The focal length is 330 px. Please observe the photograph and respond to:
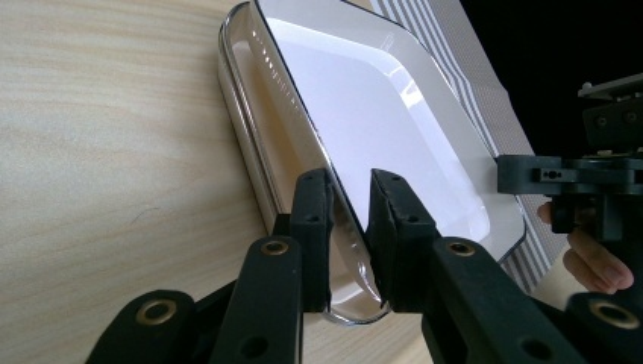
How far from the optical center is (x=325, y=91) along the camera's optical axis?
17.9 cm

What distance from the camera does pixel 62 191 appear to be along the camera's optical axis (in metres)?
0.101

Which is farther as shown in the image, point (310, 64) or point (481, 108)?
point (481, 108)

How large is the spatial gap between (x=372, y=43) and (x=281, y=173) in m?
0.144

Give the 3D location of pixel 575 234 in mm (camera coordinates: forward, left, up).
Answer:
(232, -181, -37)

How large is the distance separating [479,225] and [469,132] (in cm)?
5.9

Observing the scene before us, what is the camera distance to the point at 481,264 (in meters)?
0.064

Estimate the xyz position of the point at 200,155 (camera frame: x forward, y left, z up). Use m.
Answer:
(0.136, 0.050, 0.011)

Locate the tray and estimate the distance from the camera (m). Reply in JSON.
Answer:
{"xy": [379, 114], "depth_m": 0.192}

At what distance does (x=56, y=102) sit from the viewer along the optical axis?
109 millimetres

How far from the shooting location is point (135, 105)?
0.411ft

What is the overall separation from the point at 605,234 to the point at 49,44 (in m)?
0.289

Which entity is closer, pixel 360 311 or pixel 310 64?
pixel 360 311

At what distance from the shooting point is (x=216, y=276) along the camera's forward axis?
122 mm

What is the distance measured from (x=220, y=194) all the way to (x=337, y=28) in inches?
4.96

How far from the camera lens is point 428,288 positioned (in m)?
0.073

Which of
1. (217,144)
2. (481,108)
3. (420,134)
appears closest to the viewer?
(217,144)

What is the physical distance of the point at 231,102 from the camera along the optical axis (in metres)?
0.139
